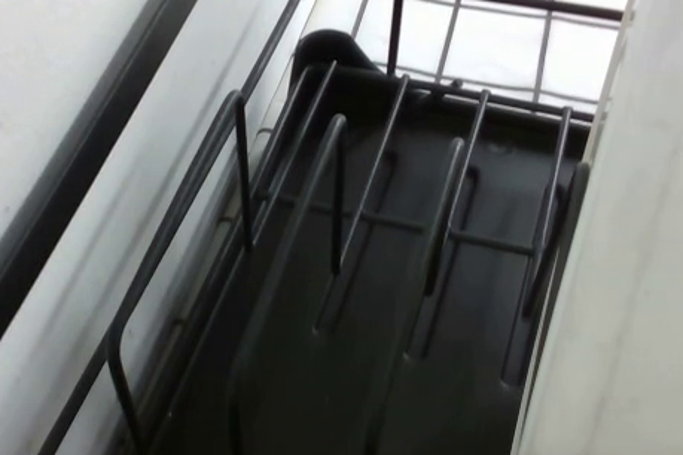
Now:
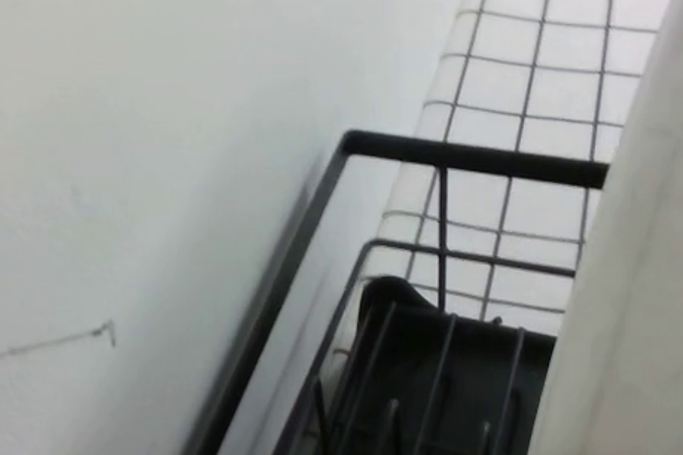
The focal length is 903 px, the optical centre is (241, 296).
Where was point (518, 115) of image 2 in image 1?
out of view
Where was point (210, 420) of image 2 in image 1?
[96, 120]
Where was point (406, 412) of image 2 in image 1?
[344, 186]
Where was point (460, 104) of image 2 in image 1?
out of view
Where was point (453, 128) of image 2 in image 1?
out of view
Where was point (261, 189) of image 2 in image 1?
out of view
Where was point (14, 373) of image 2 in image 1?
out of view
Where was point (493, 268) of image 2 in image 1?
[450, 36]
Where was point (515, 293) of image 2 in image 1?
[475, 64]
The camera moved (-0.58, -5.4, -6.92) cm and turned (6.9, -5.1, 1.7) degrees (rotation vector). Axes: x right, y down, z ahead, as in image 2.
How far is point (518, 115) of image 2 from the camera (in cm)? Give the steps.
Match in image 1: out of view, so can't triangulate
Depth ≈ 54.7 cm
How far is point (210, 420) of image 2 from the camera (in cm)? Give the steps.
Match in image 1: (96, 120)
Lens distortion: small
With the camera's turn undone = (96, 120) rotated by (-6.9, 5.1, -1.7) degrees = (176, 235)
Disparity in y = 235 − 420 = -185 px
Pixels from centre = 235 − 296 = -61 px
Depth = (focal length × move down − pixels from centre × move ahead) / disparity = (903 × (-5.4) − (-61) × (-6.92)) / (-185) = (-4876.2 − 422.12) / (-185) = -5298.32 / (-185) = 28.6 cm
